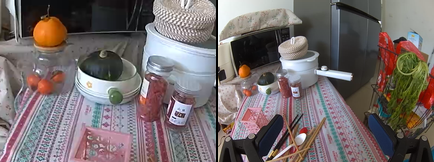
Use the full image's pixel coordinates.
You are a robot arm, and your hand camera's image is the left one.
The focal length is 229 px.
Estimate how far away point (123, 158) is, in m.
0.32
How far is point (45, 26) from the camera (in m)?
0.51
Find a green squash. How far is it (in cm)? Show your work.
Pixel: (106, 77)
Endpoints: (79, 59), (123, 69)
Span in pixels = sqrt((123 - 79)^2 + (69 - 59)^2) = 45 px
Actual span ≈ 11.7 cm
Distance = focal length * actual span / span in pixels = 229 * 11.7 / 45 = 59.5 cm
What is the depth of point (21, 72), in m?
0.66
